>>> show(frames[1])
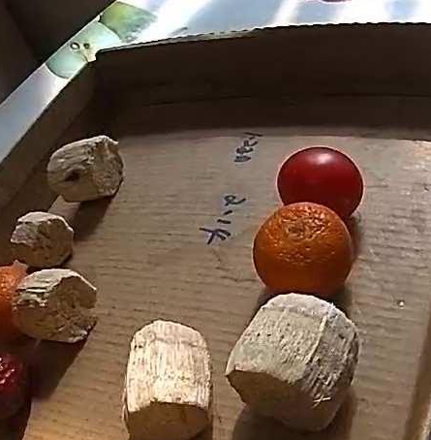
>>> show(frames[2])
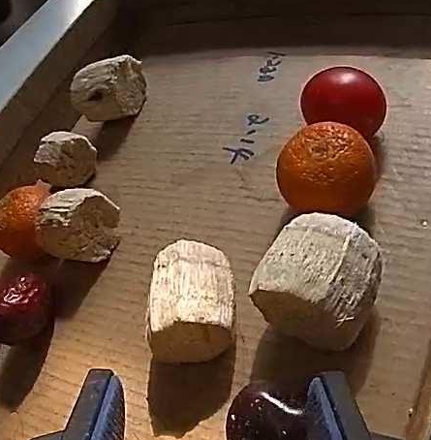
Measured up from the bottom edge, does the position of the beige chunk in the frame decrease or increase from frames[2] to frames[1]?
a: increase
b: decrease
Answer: b
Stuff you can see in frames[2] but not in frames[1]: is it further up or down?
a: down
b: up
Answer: a
